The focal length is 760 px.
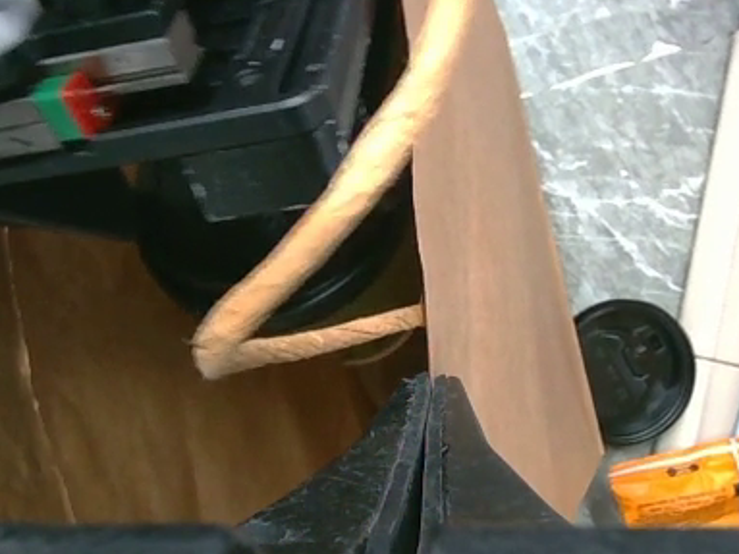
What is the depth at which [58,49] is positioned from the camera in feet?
0.35

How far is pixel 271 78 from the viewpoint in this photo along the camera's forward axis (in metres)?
0.11

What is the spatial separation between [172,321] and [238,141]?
0.20m

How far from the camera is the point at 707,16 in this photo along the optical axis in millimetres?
509

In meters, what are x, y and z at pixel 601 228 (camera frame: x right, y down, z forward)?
(0.155, -0.032, 0.496)

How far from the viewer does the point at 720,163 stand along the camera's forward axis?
492 mm

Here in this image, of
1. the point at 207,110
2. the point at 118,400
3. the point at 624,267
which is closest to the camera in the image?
the point at 207,110

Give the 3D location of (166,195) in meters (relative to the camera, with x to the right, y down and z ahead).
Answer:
(-0.060, -0.024, 0.238)

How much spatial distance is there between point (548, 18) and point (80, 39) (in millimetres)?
443

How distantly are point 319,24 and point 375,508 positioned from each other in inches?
2.97

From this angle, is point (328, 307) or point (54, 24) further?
point (328, 307)

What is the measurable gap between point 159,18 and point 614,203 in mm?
438

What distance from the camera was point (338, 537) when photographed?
0.07 meters

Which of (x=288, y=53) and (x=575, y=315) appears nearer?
(x=288, y=53)

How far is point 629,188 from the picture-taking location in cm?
49.9

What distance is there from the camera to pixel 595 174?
49.6cm

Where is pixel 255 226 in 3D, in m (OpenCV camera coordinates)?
(-0.032, -0.014, 0.223)

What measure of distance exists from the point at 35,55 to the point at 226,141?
28mm

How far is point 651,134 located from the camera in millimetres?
502

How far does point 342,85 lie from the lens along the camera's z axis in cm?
11.4

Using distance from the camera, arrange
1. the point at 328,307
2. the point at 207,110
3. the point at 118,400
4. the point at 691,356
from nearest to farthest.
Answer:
the point at 207,110 < the point at 328,307 < the point at 118,400 < the point at 691,356

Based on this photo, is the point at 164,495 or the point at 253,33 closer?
the point at 253,33
